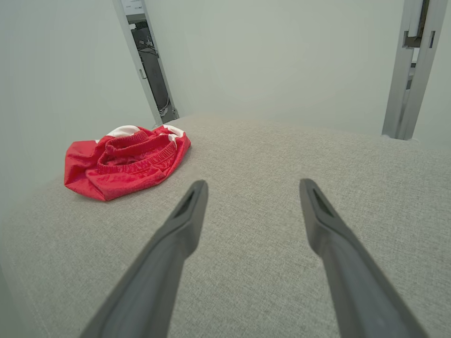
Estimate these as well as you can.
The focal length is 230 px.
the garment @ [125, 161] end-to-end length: 0.199 m.
